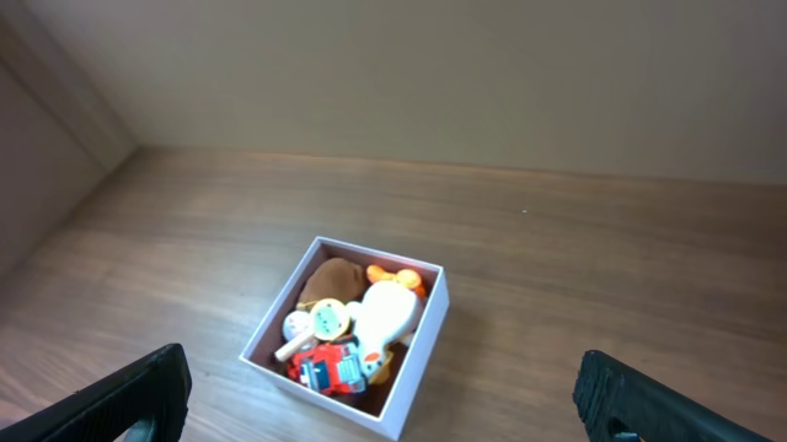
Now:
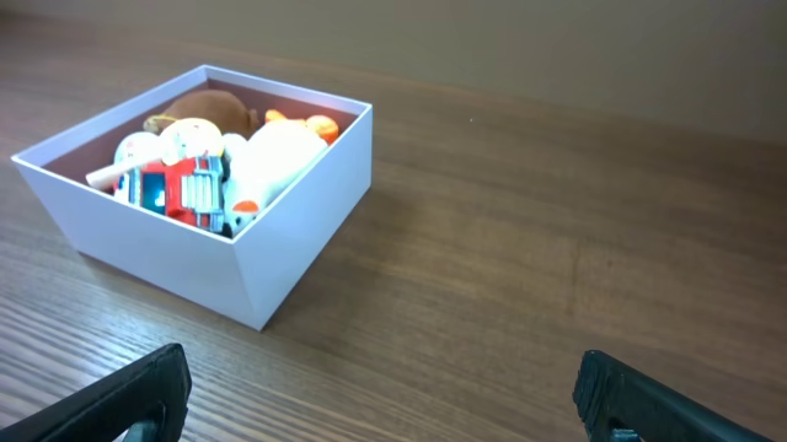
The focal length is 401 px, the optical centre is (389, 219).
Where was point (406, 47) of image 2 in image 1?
[460, 143]
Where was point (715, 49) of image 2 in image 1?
[749, 123]
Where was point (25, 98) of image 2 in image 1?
[196, 244]
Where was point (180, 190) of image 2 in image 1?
[337, 373]
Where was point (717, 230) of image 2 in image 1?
[746, 314]
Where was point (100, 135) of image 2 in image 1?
[274, 320]
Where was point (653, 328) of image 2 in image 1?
hidden
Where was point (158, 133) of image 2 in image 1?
[307, 311]
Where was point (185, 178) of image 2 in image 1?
[338, 364]
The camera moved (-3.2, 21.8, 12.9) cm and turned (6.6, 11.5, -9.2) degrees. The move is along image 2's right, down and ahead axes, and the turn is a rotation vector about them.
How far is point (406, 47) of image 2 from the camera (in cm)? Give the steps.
Same point in image 1: (460, 143)
Lens distortion: small
Corrected for the turn = (460, 143) rotated by (-6.6, -11.5, 9.2) degrees = (386, 196)
Disparity in y = 196 - 47 = 149 px
Pixels from centre = 196 - 219 = -23 px
Depth = (focal length * move down - pixels from centre * move ahead) / disparity = (401 * 21.8 - (-23) * 12.9) / 149 = (8741.8 - (-296.7)) / 149 = 9038.5 / 149 = 60.7 cm
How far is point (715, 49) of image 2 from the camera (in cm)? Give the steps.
Same point in image 1: (749, 123)
Lens distortion: small
Corrected for the turn = (749, 123) rotated by (-6.6, -11.5, 9.2) degrees = (627, 224)
Disparity in y = 224 - 49 = 175 px
Pixels from centre = 224 - 219 = 5 px
Depth = (focal length * move down - pixels from centre * move ahead) / disparity = (401 * 21.8 - 5 * 12.9) / 175 = (8741.8 - 64.5) / 175 = 8677.3 / 175 = 49.6 cm
